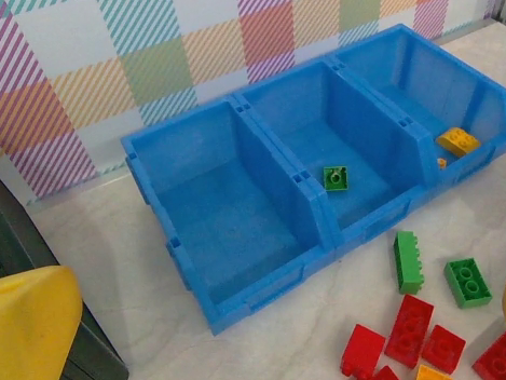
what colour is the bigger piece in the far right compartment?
it's a yellow-orange colour.
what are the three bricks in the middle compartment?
there's only one brick in there
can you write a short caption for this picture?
toy bricks lie in and around a blue three-part bin by a patterned wall.
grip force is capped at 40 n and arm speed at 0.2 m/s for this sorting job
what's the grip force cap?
40 n
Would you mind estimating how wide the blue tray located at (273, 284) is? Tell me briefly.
About 24.8 centimeters.
